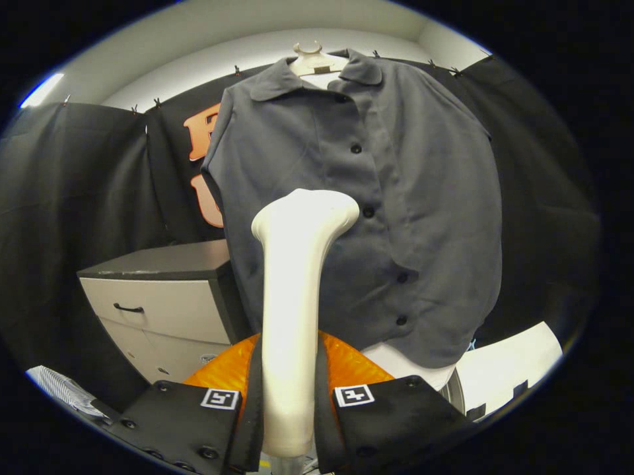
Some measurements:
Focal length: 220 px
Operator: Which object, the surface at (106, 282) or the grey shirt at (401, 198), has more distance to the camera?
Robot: The more distant is the surface at (106, 282).
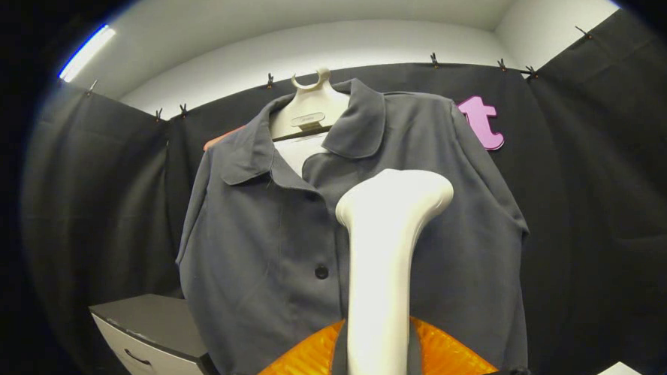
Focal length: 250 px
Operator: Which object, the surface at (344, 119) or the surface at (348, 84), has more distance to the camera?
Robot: The more distant is the surface at (348, 84).
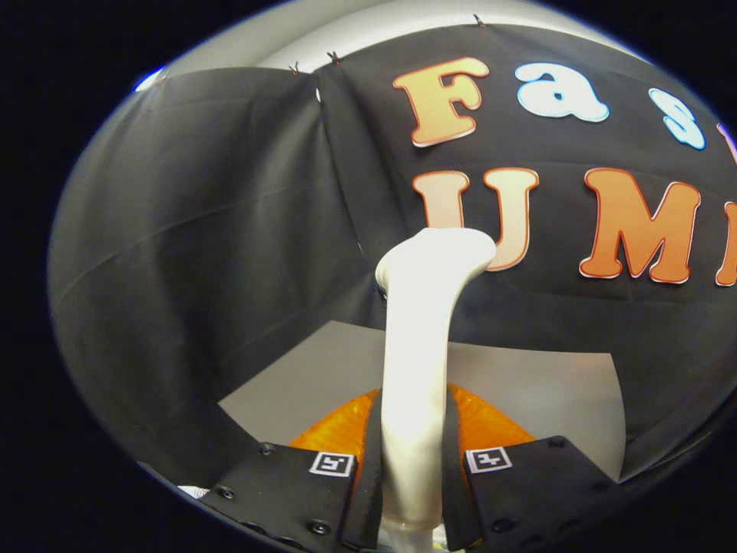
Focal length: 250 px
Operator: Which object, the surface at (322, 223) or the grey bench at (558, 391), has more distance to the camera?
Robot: The more distant is the surface at (322, 223).
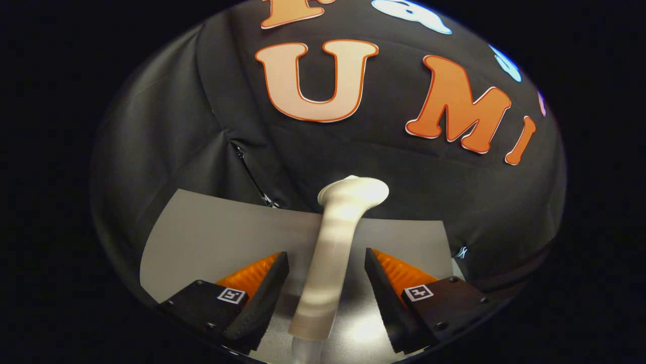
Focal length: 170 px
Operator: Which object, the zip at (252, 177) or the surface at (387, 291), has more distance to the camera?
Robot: The more distant is the zip at (252, 177).
